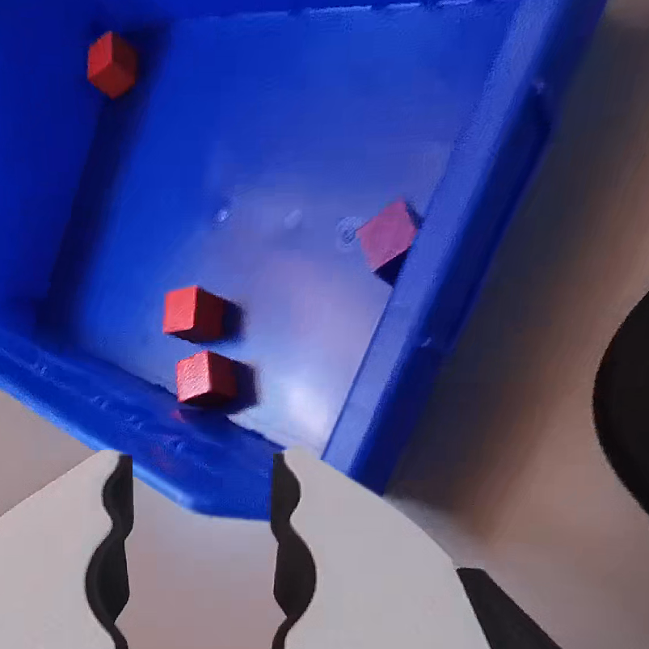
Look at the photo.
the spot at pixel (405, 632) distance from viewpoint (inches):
3.1
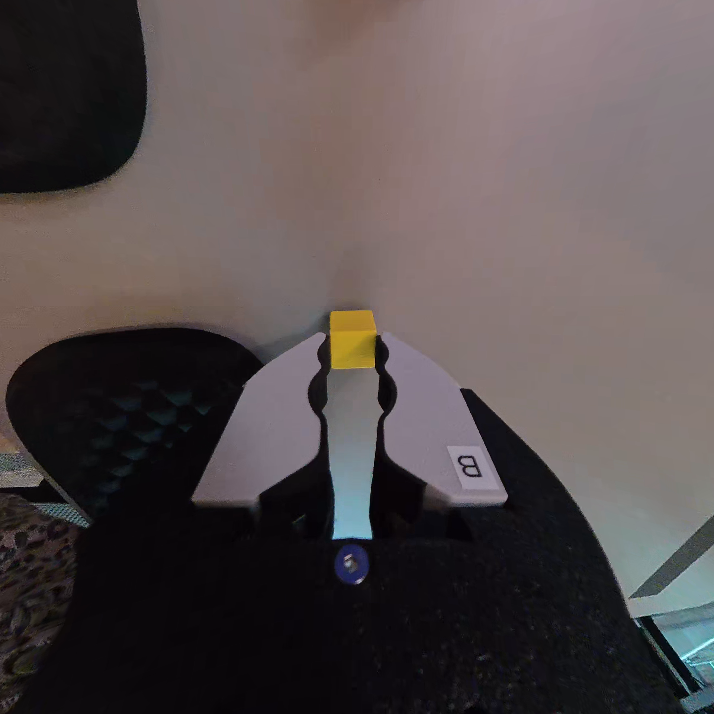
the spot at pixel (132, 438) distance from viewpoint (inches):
5.9
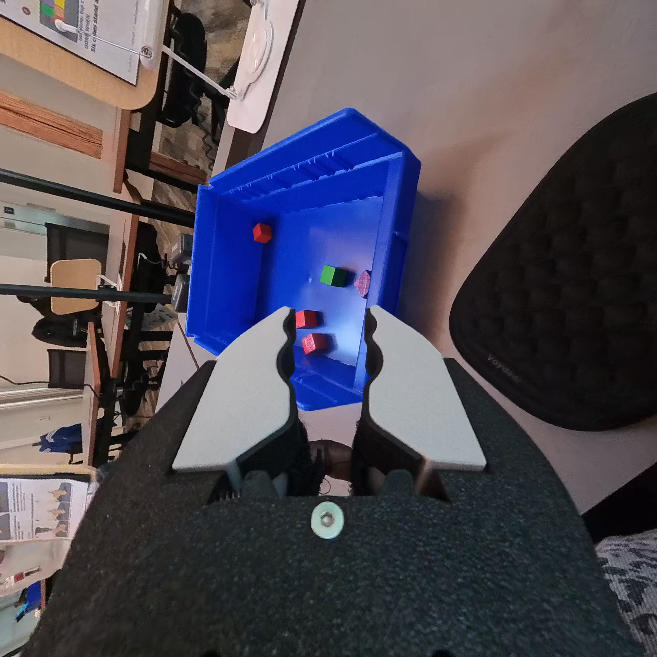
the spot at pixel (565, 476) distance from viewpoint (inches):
7.0
